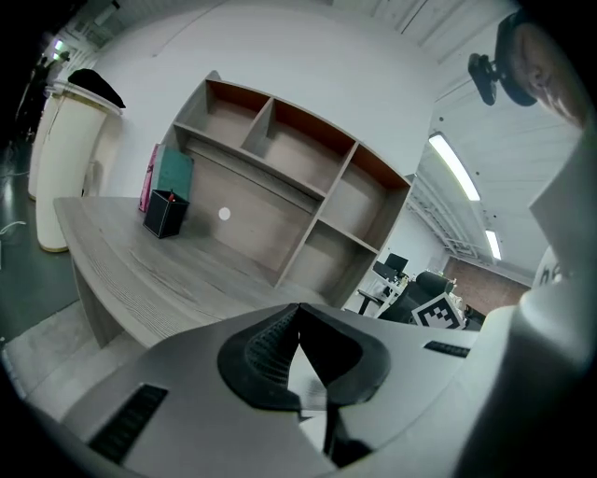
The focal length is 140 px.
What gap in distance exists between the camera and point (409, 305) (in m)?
0.93

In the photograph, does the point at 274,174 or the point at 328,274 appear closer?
the point at 274,174

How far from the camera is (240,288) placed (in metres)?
0.35

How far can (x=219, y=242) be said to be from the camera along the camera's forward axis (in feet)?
1.73

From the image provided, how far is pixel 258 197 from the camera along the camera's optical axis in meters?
0.51

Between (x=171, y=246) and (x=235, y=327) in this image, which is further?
(x=171, y=246)

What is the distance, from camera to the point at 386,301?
89.06 inches

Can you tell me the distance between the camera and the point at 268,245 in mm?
546

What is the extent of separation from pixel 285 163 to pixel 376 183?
377 millimetres

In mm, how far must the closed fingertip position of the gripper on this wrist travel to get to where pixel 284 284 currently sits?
421

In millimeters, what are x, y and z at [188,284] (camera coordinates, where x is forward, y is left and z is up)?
(258, 237, -105)

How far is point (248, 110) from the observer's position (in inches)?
17.50

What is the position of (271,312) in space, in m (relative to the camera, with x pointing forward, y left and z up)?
(0.090, 0.017, -0.052)

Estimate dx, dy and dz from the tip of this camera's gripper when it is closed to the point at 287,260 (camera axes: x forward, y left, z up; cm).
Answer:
(36.0, 3.8, -2.5)

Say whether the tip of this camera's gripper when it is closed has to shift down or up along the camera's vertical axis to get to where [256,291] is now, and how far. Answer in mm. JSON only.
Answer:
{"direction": "down", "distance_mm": 103}

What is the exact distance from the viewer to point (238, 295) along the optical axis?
0.32 meters

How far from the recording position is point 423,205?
2.82m

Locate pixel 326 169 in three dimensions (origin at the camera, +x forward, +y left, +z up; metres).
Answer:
(0.506, -0.116, 0.260)

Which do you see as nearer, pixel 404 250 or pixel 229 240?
pixel 229 240

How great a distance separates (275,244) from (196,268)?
0.29m

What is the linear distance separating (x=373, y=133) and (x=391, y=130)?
0.369 feet

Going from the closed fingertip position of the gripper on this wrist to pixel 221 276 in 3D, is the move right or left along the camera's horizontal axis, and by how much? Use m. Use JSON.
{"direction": "left", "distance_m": 0.212}

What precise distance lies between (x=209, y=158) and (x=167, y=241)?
35.3cm

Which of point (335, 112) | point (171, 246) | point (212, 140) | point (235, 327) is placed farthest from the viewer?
point (335, 112)

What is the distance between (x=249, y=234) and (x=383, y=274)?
310.1 centimetres

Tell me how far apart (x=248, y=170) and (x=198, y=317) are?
479 millimetres

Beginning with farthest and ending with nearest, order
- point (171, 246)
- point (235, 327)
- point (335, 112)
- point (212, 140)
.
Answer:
1. point (335, 112)
2. point (212, 140)
3. point (171, 246)
4. point (235, 327)
